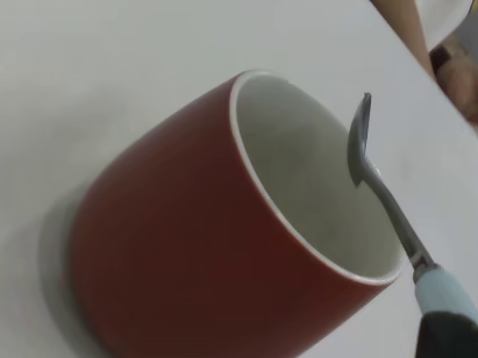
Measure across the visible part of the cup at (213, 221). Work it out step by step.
Actual span ~ 8.9 cm
Endpoints: (152, 129), (301, 353)
Apparent span = sqrt((301 - 152)**2 + (353 - 129)**2) = 269 px
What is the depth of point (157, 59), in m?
0.37
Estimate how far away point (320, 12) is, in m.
0.59
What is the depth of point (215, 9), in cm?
45.3
